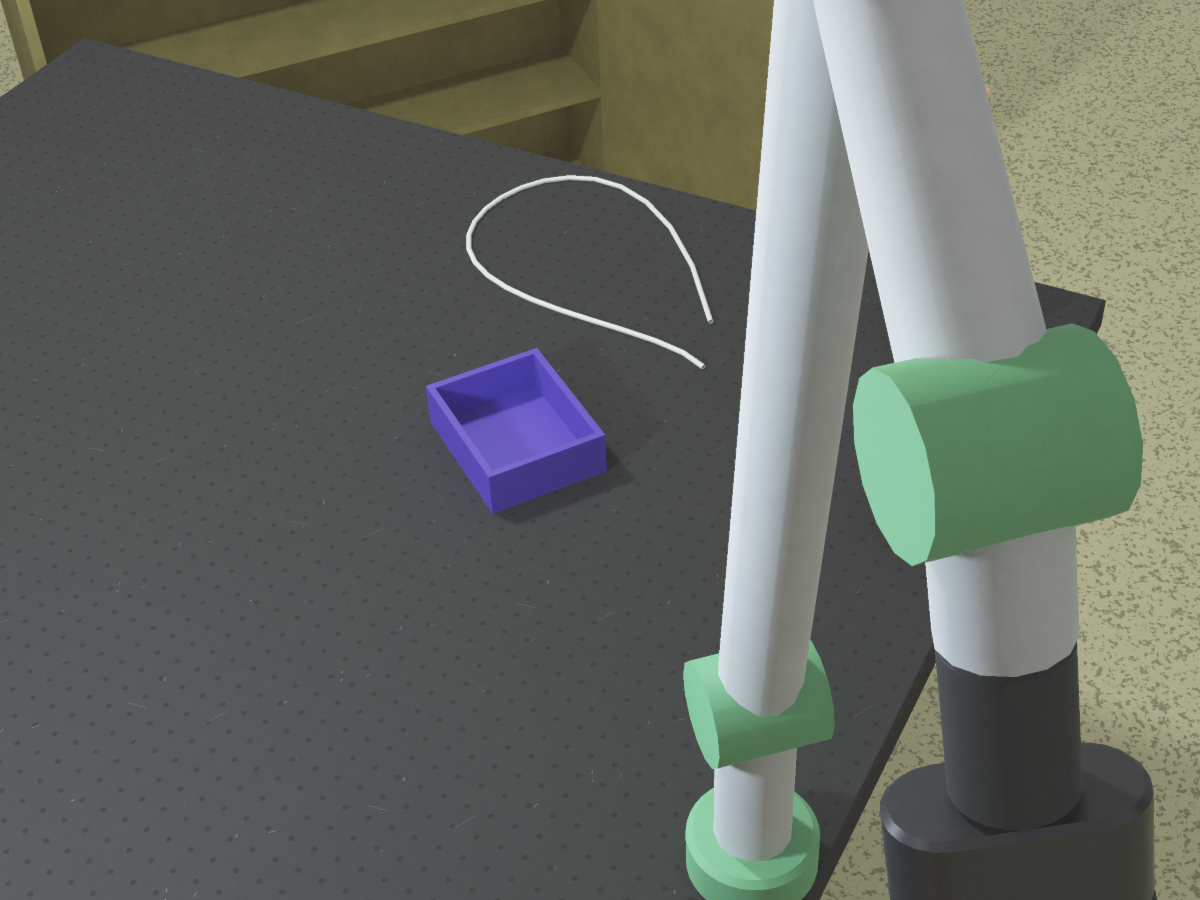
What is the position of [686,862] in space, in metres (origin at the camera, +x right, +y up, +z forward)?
(0.051, -0.245, 1.041)

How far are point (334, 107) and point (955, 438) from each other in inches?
51.68

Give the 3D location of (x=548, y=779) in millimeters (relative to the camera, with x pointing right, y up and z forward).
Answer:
(-32, -207, 1100)

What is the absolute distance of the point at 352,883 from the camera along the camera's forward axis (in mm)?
1049

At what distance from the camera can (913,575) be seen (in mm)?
1219

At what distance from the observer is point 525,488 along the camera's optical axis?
4.199 ft

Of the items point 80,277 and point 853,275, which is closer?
point 853,275

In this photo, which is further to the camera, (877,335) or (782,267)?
(877,335)

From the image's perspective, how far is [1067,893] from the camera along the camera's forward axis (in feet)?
1.92

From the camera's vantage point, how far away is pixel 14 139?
1.69 metres

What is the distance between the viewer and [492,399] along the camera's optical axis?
1367mm

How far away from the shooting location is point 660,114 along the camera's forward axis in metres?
2.87

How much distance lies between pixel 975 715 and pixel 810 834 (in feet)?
1.60

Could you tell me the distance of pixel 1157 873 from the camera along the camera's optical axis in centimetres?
202.3

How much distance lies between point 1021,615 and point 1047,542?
25mm

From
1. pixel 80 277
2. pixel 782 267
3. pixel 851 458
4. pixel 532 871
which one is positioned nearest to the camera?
pixel 782 267

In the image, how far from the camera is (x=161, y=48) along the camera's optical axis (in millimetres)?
2693

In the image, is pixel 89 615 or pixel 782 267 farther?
pixel 89 615

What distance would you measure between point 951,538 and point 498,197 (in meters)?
1.12

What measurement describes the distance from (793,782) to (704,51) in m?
1.91

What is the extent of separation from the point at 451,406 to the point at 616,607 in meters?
0.24

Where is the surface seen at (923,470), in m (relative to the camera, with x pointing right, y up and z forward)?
(0.091, -0.006, 0.494)

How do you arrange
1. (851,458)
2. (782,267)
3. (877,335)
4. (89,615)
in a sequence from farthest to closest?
(877,335)
(851,458)
(89,615)
(782,267)
